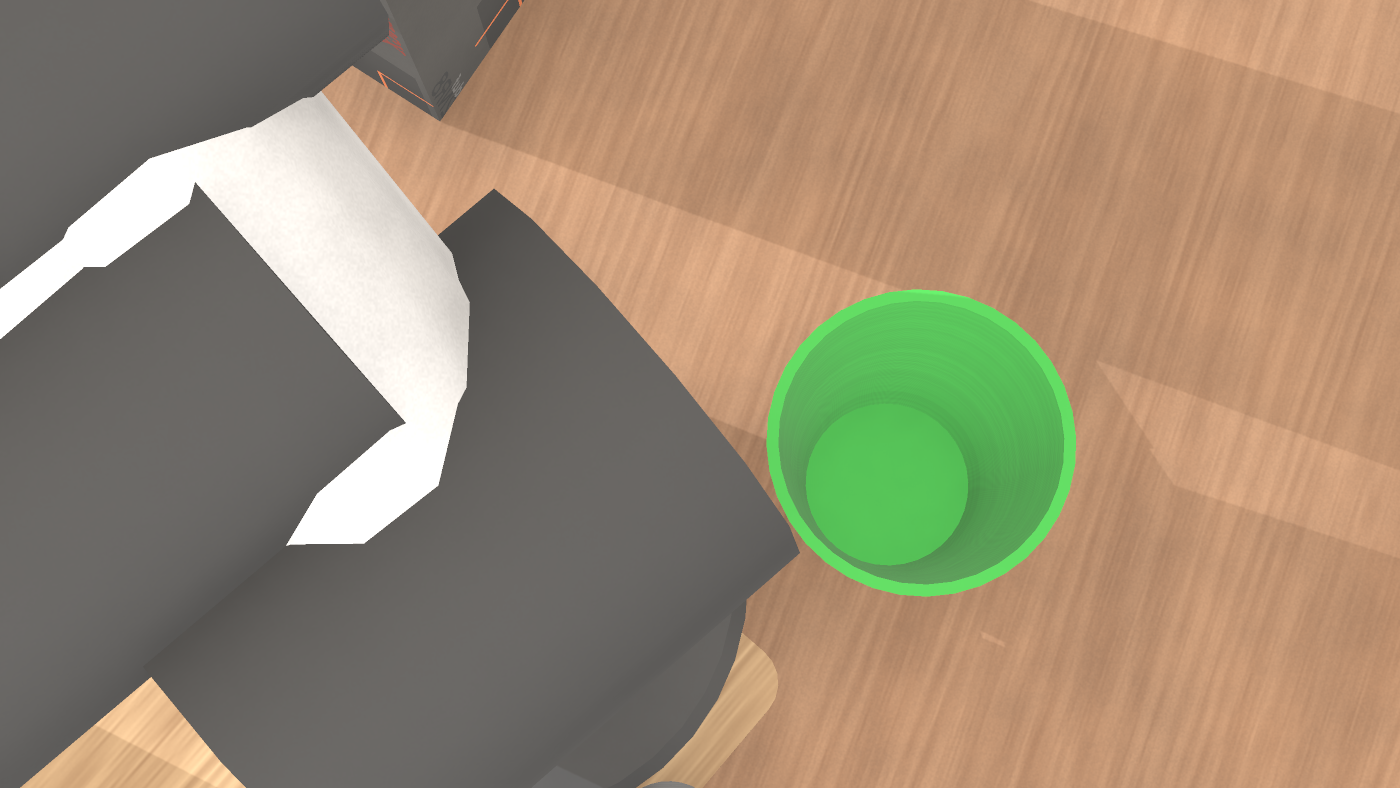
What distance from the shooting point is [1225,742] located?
0.592 meters

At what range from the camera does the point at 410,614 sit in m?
0.389

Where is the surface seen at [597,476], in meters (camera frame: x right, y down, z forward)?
(-0.020, 0.016, 0.394)

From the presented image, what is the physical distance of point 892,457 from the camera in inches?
23.68

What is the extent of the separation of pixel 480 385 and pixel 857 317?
5.72 inches

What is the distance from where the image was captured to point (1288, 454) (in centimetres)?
60.5

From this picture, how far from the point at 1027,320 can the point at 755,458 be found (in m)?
0.093

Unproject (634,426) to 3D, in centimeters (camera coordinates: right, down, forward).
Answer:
(-1.3, 0.6, 39.5)

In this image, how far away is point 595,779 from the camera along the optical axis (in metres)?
0.556

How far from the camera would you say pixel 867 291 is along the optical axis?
0.614 m

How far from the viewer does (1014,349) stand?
51.6 cm

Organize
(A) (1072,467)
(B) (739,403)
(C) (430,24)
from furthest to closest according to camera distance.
1. (B) (739,403)
2. (C) (430,24)
3. (A) (1072,467)

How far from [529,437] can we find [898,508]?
0.746 ft

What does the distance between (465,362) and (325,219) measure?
0.043 metres

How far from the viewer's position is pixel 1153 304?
613mm

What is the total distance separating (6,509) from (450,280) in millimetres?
97

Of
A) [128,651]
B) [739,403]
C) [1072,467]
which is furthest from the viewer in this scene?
[739,403]

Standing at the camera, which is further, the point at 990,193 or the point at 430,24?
the point at 990,193

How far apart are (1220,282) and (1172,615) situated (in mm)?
103

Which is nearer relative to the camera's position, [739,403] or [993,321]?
[993,321]

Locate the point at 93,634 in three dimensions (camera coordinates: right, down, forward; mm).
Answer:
(-111, 44, 367)

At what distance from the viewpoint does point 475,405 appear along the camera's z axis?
1.292 ft

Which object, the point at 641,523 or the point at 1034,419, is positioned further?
the point at 1034,419
